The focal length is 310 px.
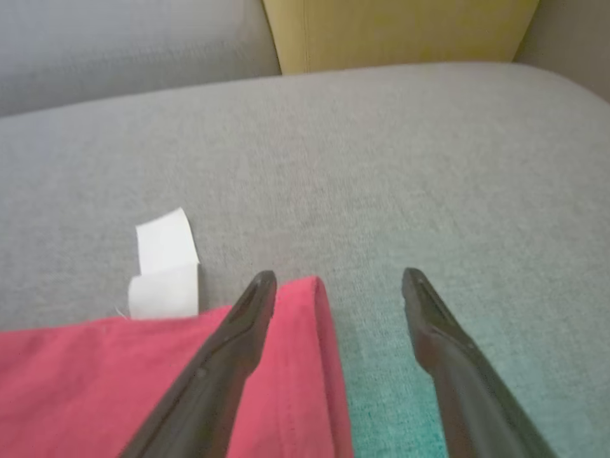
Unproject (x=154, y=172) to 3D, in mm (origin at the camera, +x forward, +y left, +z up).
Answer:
(192, 87, 32)

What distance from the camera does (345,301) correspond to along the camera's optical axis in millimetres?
136

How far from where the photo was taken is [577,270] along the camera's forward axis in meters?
0.14

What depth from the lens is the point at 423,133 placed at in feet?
0.69

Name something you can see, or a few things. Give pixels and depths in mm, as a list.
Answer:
- white label (165, 268): 149 mm

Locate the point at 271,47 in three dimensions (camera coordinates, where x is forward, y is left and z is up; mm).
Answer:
(453, 46, 249)

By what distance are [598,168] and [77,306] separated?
307 mm

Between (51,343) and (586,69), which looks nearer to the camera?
(51,343)

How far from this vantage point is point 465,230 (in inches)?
6.19

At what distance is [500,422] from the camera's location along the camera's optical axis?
0.170ft

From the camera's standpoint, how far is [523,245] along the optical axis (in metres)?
0.15

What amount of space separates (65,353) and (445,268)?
16.2 centimetres

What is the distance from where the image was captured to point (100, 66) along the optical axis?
0.39m

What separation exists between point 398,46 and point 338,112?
19.7 cm

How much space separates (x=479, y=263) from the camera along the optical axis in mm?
145

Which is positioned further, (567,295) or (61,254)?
(61,254)

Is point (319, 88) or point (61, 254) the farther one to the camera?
point (319, 88)

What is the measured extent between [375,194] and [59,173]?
0.19 metres
